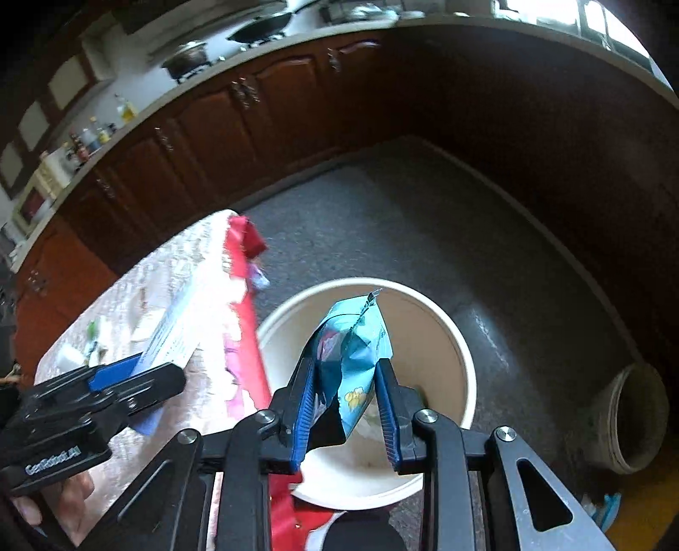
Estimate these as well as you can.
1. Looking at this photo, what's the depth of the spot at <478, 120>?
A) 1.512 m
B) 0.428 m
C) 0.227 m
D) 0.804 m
D
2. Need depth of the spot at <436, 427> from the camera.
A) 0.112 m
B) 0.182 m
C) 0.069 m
C
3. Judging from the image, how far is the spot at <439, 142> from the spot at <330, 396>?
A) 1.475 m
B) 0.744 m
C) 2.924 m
A
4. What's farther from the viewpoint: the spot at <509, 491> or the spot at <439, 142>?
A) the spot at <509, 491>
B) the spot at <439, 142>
B
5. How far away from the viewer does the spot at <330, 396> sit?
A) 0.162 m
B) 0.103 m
B
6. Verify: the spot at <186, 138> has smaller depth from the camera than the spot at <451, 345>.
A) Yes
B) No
B
